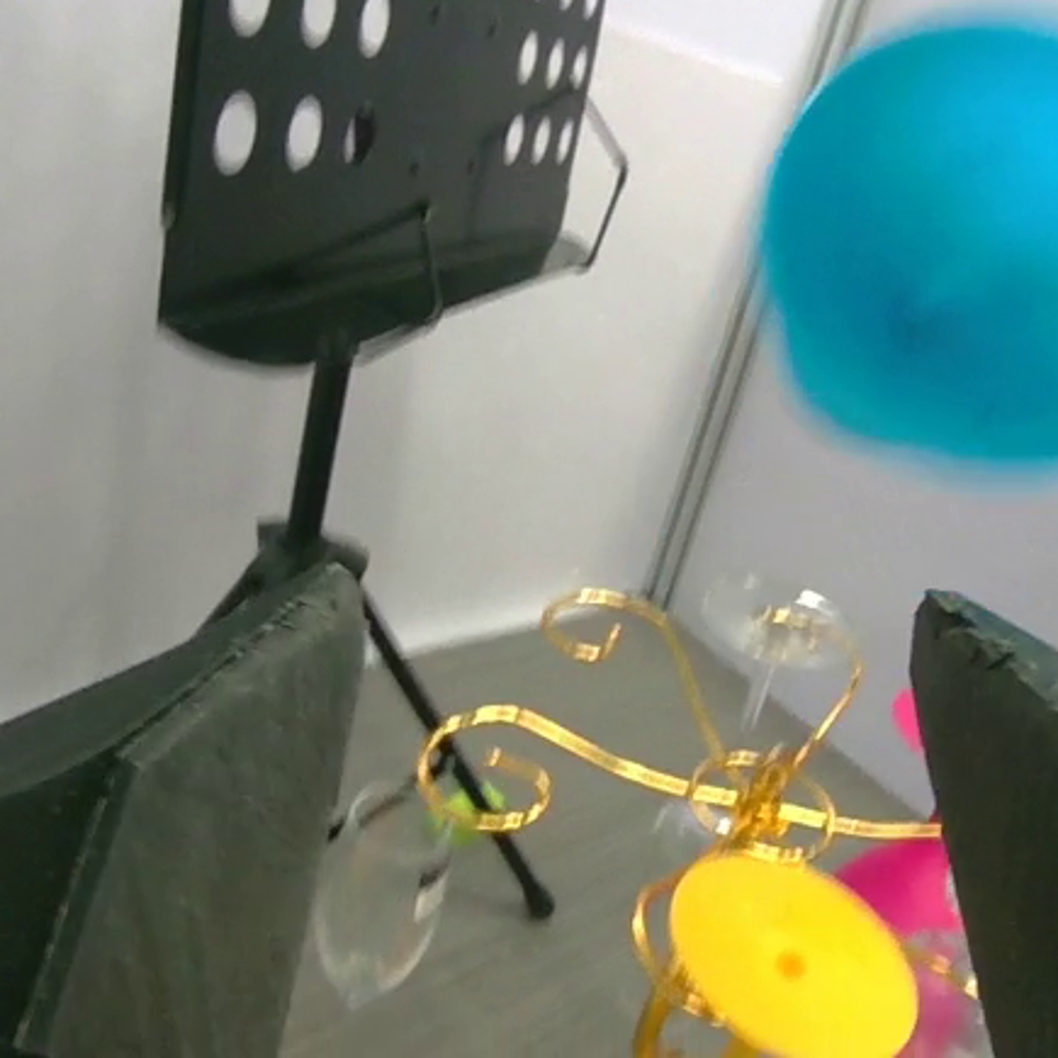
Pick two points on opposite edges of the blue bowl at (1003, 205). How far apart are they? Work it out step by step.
Actual span ≈ 7.6 cm
Opposite edges: (960, 459), (1054, 19)
Apparent span = √((1054 − 960)² + (459 − 19)²) = 450 px
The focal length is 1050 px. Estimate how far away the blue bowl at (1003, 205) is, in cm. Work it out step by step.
Depth = focal length × actual span / apparent span = 1050 × 7.6 / 450 = 17.7 cm
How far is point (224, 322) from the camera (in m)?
0.340
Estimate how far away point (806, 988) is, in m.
0.292
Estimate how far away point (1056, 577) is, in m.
0.924
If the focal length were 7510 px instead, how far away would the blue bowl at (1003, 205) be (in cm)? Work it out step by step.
Depth = focal length × actual span / apparent span = 7510 × 7.6 / 450 = 126.8 cm
